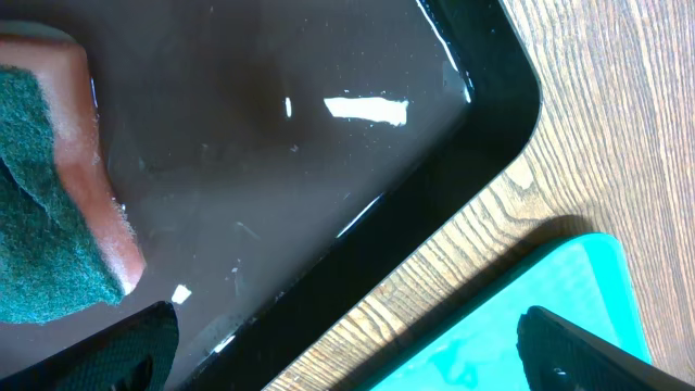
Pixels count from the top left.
The black tray at x=325, y=196 is located 8.5 cm from the end effector's fingertips.
Distance from the fingertips to the sponge at x=45, y=217: 10.6 cm.
